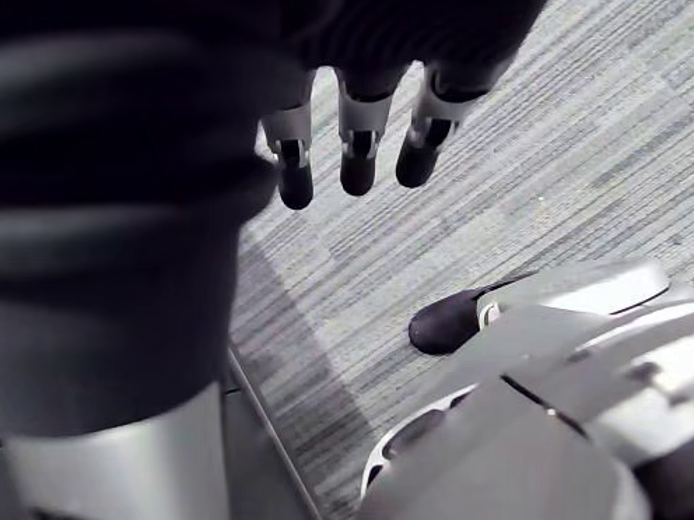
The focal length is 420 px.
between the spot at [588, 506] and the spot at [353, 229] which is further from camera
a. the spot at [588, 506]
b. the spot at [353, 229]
b. the spot at [353, 229]
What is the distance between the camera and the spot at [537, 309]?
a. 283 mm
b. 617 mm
a. 283 mm
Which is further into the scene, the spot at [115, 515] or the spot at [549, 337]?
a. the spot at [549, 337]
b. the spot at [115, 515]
a. the spot at [549, 337]
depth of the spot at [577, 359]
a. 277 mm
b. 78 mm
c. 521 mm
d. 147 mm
d. 147 mm
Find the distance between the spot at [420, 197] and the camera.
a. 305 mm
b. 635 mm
b. 635 mm
